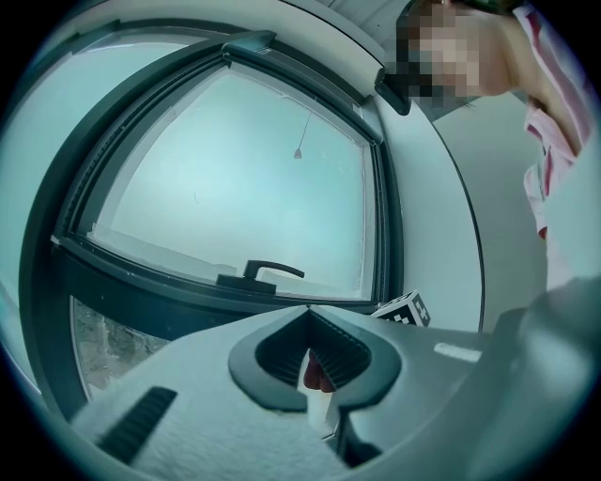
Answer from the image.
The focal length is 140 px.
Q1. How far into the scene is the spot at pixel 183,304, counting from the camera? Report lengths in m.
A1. about 0.171 meters

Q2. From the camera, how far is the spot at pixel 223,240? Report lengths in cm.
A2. about 28.1 centimeters

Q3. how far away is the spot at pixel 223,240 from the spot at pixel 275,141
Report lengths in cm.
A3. about 33.6 centimeters

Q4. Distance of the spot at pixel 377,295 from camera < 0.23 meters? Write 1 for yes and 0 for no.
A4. 0

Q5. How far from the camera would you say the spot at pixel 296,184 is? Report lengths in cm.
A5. about 40.0 centimeters

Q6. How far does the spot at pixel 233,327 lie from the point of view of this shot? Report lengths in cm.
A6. about 7.1 centimeters

